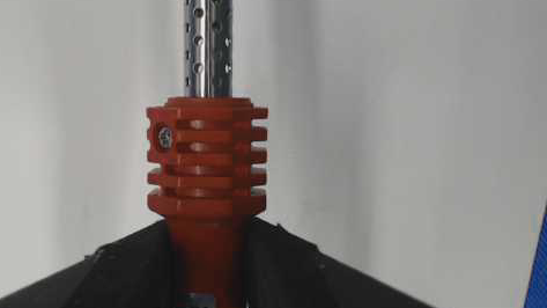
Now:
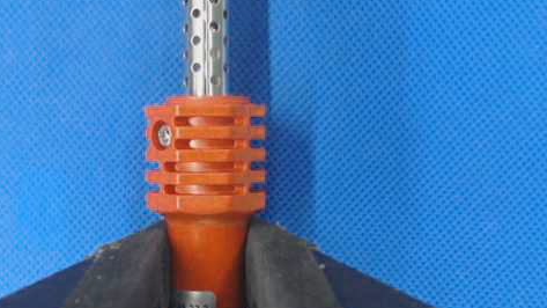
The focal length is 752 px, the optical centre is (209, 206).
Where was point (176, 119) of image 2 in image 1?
moved
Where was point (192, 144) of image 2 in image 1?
moved
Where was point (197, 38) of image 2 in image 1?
moved
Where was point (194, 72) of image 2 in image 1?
moved
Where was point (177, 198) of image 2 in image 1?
moved
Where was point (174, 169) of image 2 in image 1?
moved
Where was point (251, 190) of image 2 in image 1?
moved
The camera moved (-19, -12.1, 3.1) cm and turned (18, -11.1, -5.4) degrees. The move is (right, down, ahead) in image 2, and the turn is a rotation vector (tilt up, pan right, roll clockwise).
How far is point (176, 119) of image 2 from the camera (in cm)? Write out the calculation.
Same point in image 1: it moved, so can't triangulate
Depth ~ 14.6 cm
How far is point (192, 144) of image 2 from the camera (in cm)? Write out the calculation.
Same point in image 1: it moved, so can't triangulate
Depth ~ 14.7 cm
